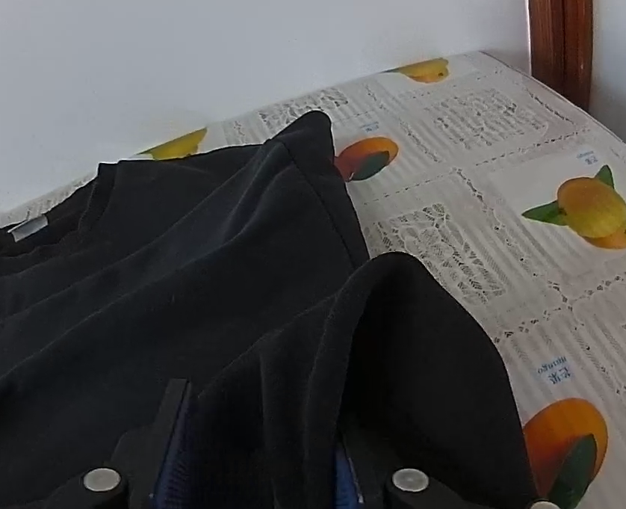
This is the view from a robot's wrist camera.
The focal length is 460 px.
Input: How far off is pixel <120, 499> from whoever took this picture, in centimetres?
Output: 6.5 cm.
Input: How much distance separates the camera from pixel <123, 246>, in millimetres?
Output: 306 mm.
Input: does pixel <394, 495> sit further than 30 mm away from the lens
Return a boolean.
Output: True
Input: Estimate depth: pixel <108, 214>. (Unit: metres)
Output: 0.329 m.
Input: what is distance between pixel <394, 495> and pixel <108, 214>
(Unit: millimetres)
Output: 317 mm.
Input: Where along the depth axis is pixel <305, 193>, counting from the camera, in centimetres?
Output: 24.7 cm.
